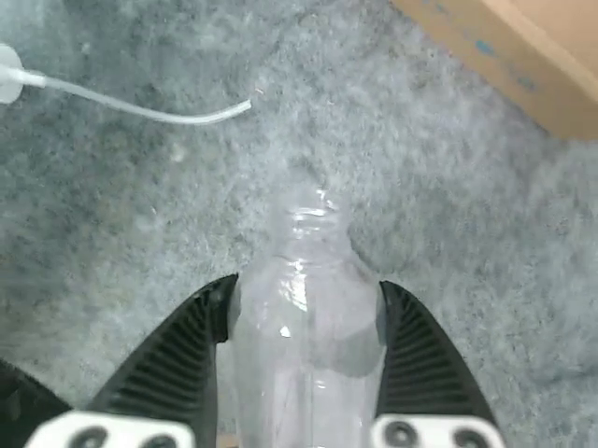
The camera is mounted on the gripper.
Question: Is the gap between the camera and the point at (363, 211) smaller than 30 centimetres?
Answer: Yes

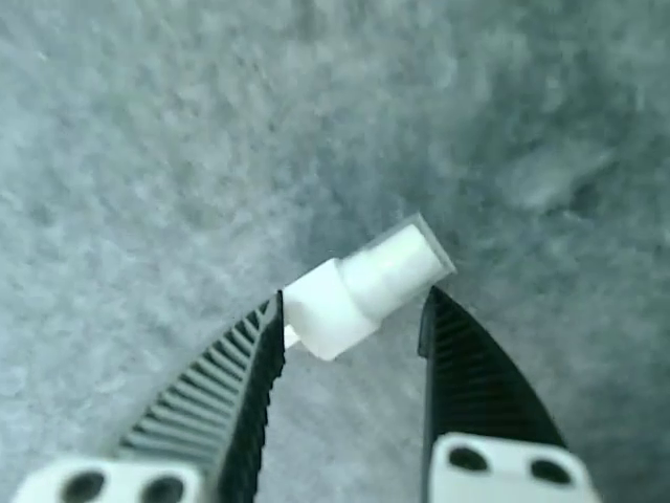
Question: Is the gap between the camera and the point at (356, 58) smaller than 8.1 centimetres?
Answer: No

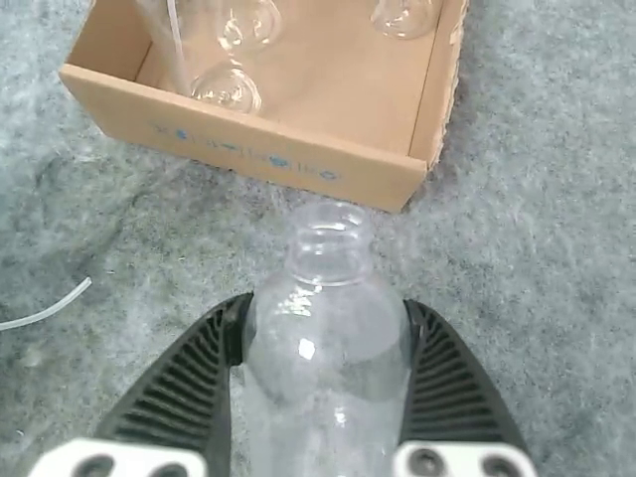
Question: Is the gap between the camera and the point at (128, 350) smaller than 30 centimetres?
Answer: Yes

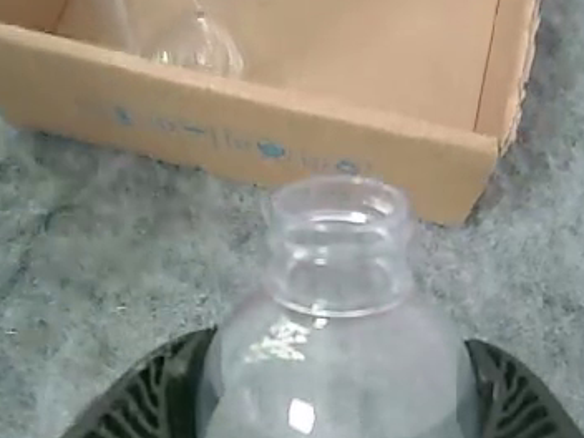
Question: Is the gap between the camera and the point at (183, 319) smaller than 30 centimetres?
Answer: Yes

